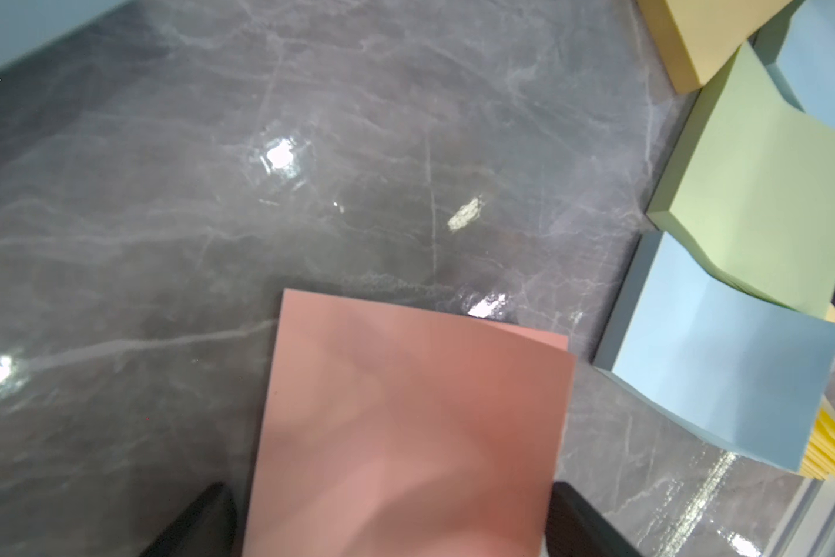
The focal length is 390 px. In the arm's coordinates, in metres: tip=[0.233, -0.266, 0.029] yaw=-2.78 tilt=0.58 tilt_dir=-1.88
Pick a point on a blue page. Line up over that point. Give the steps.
Blue page: at (723, 359)
Spot straight below the gripper: (379, 486)
Offset right in the picture ≈ 0.136 m
Offset up in the picture ≈ 0.021 m
Picture right, in the arm's axes = (cos(yaw), sin(yaw)) = (cos(-2.78), sin(-2.78)) = (-0.935, -0.354)
Picture up, in the arm's axes = (-sin(yaw), cos(yaw)) = (0.354, -0.935)
Move = offset right × picture right + offset up × picture up = 0.136 × (-0.935, -0.354) + 0.021 × (0.354, -0.935) = (-0.120, -0.068) m
Goal = tip + move = (0.233, -0.266) + (-0.120, -0.068) = (0.113, -0.334) m
Distance to move = √((-0.120)² + (-0.068)²) = 0.138 m
Already lined up (within 0.02 m)? 0.138 ≥ 0.02, so no
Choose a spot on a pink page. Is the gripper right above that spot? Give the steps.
Pink page: at (409, 447)
Spot straight below the gripper: (379, 486)
Offset right in the picture ≈ 0.008 m
Offset up in the picture ≈ 0.009 m
Picture right, in the arm's axes = (cos(yaw), sin(yaw)) = (cos(-2.78), sin(-2.78)) = (-0.935, -0.354)
Picture up, in the arm's axes = (-sin(yaw), cos(yaw)) = (0.354, -0.935)
Move = offset right × picture right + offset up × picture up = 0.008 × (-0.935, -0.354) + 0.009 × (0.354, -0.935) = (-0.004, -0.011) m
Goal = tip + move = (0.233, -0.266) + (-0.004, -0.011) = (0.229, -0.277) m
Distance to move = √((-0.004)² + (-0.011)²) = 0.012 m
Lined up (within 0.02 m)? 0.012 < 0.02, so yes
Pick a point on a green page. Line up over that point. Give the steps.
Green page: at (758, 194)
Spot straight below the gripper: (379, 486)
Offset right in the picture ≈ 0.159 m
Offset up in the picture ≈ 0.080 m
Picture right, in the arm's axes = (cos(yaw), sin(yaw)) = (cos(-2.78), sin(-2.78)) = (-0.935, -0.354)
Picture up, in the arm's axes = (-sin(yaw), cos(yaw)) = (0.354, -0.935)
Move = offset right × picture right + offset up × picture up = 0.159 × (-0.935, -0.354) + 0.080 × (0.354, -0.935) = (-0.120, -0.131) m
Goal = tip + move = (0.233, -0.266) + (-0.120, -0.131) = (0.113, -0.397) m
Distance to move = √((-0.120)² + (-0.131)²) = 0.178 m
Already lined up (within 0.02 m)? 0.178 ≥ 0.02, so no
